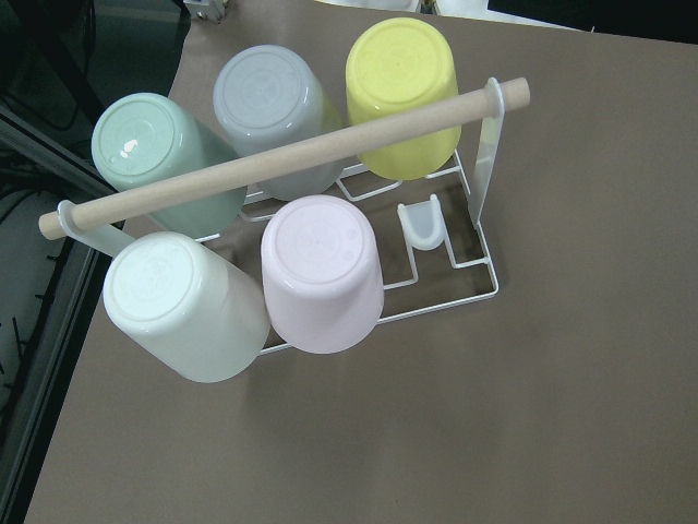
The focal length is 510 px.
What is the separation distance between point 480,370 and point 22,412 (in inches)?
48.03

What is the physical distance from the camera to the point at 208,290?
0.26m

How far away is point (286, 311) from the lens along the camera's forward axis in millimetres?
266

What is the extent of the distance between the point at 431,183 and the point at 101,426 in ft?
1.07

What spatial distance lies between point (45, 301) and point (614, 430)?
129.8cm

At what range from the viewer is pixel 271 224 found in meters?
0.25

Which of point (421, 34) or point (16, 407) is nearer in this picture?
point (421, 34)

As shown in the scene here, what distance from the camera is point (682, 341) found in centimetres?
35.9

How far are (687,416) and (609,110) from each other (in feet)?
0.78

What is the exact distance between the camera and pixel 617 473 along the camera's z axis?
13.60 inches

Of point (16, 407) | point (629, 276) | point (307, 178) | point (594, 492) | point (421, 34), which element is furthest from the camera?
point (16, 407)

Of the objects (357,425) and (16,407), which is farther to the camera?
(16,407)

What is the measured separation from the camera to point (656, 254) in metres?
0.38

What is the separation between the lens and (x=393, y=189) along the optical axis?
1.365 feet

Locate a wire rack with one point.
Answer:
[480,288]

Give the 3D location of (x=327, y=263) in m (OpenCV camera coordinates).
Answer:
(-0.010, -0.001, 0.243)

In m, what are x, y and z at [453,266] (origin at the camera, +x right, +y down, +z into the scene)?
(0.078, 0.001, 0.381)

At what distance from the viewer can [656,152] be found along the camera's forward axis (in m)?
0.39
